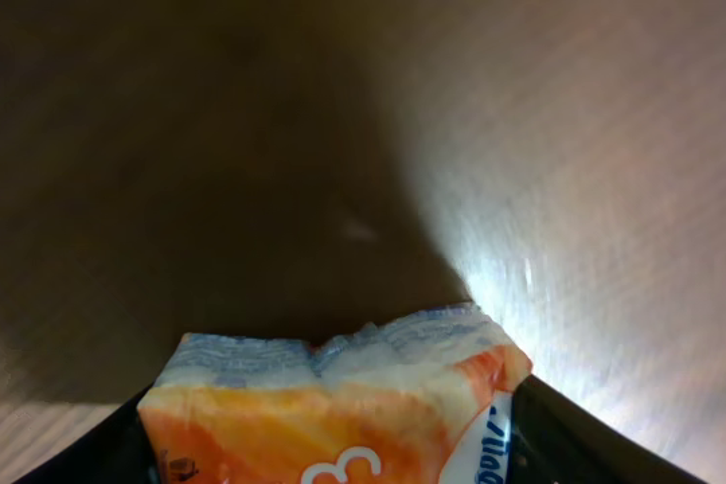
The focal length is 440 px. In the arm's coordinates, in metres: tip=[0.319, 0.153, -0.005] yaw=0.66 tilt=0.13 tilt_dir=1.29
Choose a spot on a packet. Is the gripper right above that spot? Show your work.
Packet: at (378, 409)
Going straight down, the gripper lands at: (324, 378)
Offset right in the picture ≈ 0.006 m
Offset up in the picture ≈ 0.016 m (measured parallel to the ground, though from here the point appears below the landing spot)
Picture right, in the arm's axes = (cos(yaw), sin(yaw)) = (cos(0.66), sin(0.66)) = (0.790, 0.613)
Picture up, in the arm's axes = (-sin(yaw), cos(yaw)) = (-0.613, 0.790)
Move = offset right * picture right + offset up * picture up = 0.006 * (0.790, 0.613) + 0.016 * (-0.613, 0.790) = (-0.005, 0.016) m
Goal = tip + move = (0.319, 0.153) + (-0.005, 0.016) = (0.314, 0.169) m
Distance to move = sqrt((-0.005)^2 + 0.016^2) = 0.017 m
Lined up (within 0.02 m)? 0.017 < 0.02, so yes
